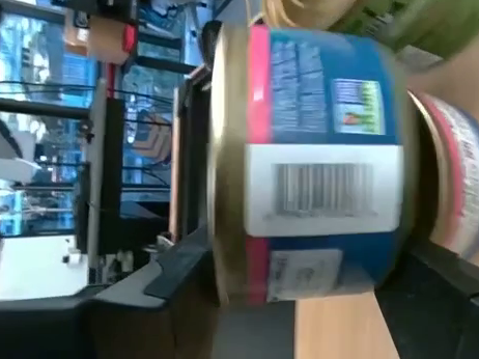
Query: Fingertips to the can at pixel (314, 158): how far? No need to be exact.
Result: Around 4 cm.
